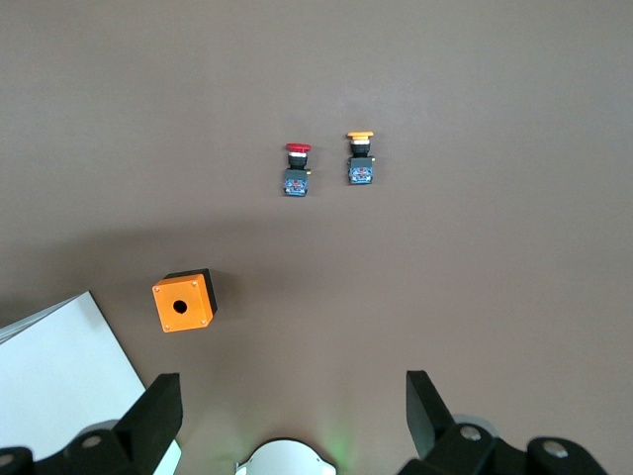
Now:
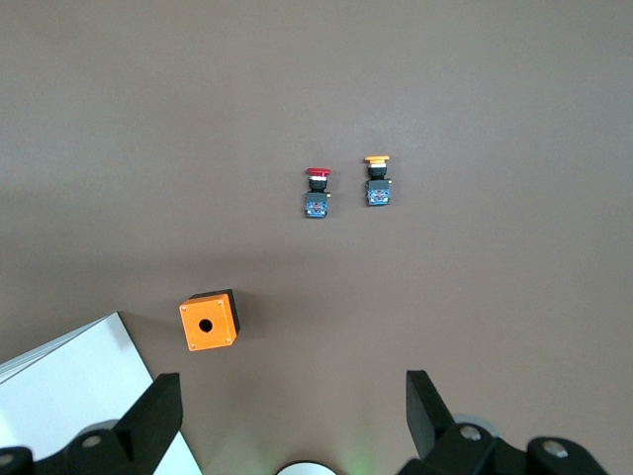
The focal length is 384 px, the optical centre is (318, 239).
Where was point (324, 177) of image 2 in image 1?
[304, 153]
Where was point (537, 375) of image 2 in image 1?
[516, 357]
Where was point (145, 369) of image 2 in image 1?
[120, 349]
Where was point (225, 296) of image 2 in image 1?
[200, 276]
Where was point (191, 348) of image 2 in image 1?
[165, 330]
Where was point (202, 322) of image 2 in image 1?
[176, 303]
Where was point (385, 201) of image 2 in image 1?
[367, 180]
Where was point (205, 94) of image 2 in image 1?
[176, 60]
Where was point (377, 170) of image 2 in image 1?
[360, 147]
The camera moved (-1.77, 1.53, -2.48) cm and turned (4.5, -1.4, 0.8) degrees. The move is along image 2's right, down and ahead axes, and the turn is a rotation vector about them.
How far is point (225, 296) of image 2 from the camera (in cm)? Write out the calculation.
In image 1: (200, 276)
Lens distortion: small
Corrected for the turn = (200, 276) rotated by (-4.5, 1.4, -0.8) degrees = (210, 308)
Parallax in x = 210 − 225 = -15 px
Pixels from centre = 210 − 318 = -108 px
Depth = (focal length × move right − pixels from centre × move ahead) ÷ parallax = (384 × (-1.77) − (-108) × (-2.48)) ÷ (-15) = (-679.68 − 267.84) ÷ (-15) = -947.52 ÷ (-15) = 63.2 cm
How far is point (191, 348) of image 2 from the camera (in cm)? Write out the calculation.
In image 1: (165, 330)
Lens distortion: small
Corrected for the turn = (165, 330) rotated by (-4.5, 1.4, -0.8) degrees = (174, 364)
Parallax in x = 174 − 191 = -17 px
Pixels from centre = 174 − 318 = -144 px
Depth = (focal length × move right − pixels from centre × move ahead) ÷ parallax = (384 × (-1.77) − (-144) × (-2.48)) ÷ (-17) = (-679.68 − 357.12) ÷ (-17) = -1036.8 ÷ (-17) = 61.0 cm
